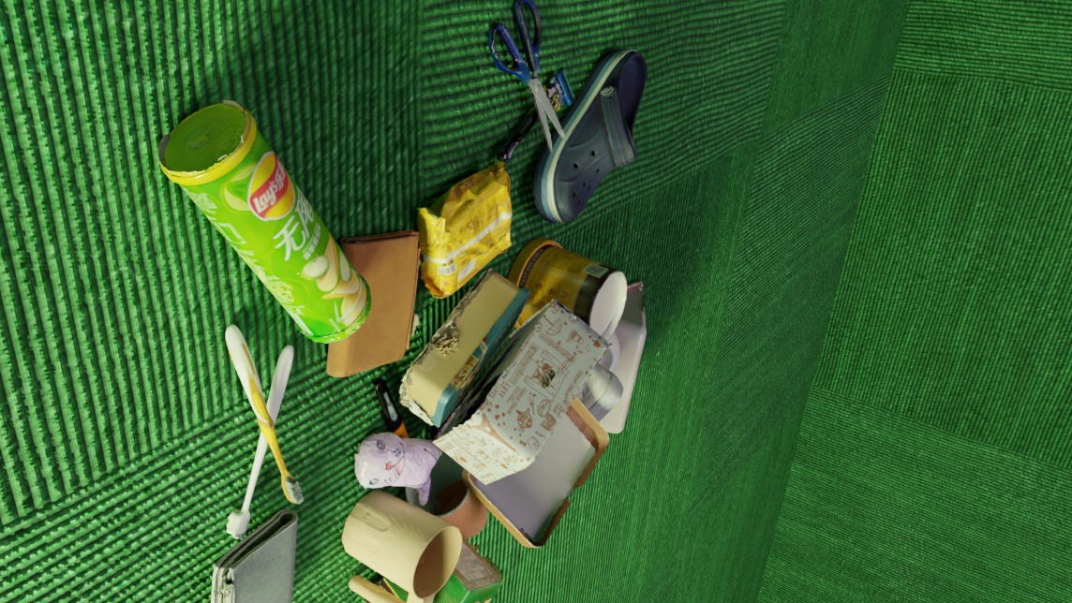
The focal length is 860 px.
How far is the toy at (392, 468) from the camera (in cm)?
91.9
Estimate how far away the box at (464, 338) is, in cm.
92.8
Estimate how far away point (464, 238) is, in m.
0.87
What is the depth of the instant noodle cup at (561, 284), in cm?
105.4
